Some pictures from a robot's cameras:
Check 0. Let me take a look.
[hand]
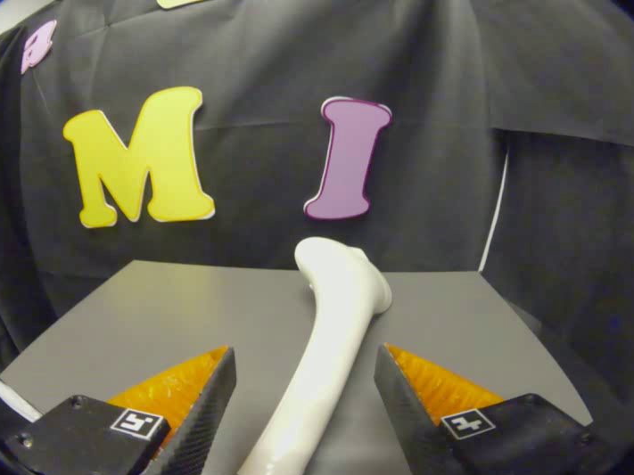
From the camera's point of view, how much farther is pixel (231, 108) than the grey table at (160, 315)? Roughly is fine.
About 23 centimetres

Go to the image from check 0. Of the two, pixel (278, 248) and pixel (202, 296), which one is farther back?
Pixel (278, 248)

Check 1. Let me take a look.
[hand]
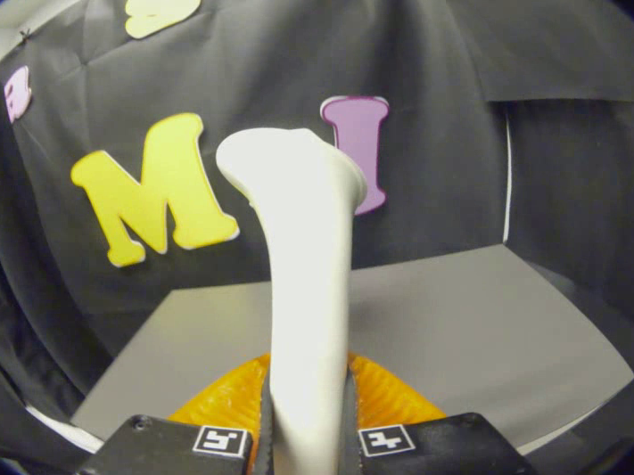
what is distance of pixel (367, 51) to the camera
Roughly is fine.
About 43 centimetres

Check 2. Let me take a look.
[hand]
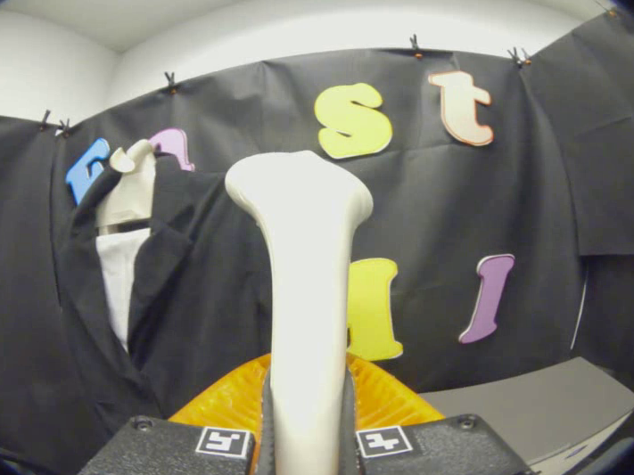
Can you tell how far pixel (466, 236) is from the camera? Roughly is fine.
About 63 centimetres

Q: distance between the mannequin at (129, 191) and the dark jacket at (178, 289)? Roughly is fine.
About 19 centimetres

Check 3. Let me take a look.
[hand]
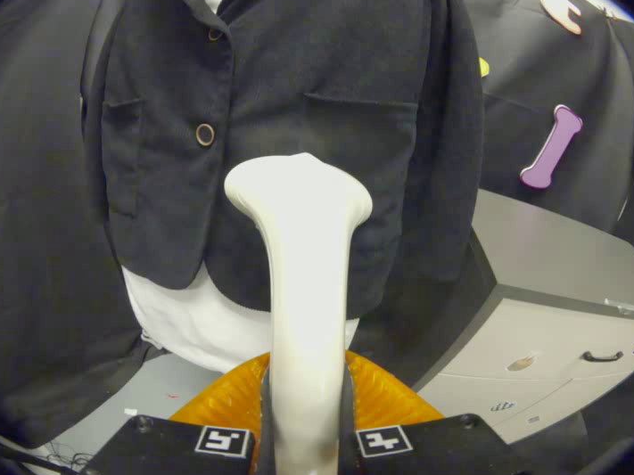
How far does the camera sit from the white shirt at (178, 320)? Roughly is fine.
About 28 centimetres

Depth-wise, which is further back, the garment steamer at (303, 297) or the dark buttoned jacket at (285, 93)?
The dark buttoned jacket

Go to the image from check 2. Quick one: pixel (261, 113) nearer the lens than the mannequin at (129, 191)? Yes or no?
No

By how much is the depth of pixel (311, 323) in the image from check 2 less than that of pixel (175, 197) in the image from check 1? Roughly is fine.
40 centimetres

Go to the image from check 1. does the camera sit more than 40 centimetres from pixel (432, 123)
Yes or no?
Yes

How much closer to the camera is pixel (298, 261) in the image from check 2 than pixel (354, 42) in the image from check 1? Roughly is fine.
30 centimetres

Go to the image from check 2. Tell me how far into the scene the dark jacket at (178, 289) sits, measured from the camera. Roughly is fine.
About 29 centimetres

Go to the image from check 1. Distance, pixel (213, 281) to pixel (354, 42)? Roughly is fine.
About 63 centimetres

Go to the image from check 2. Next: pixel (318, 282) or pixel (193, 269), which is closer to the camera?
Pixel (318, 282)

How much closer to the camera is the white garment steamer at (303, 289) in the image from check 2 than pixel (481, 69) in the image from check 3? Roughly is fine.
33 centimetres

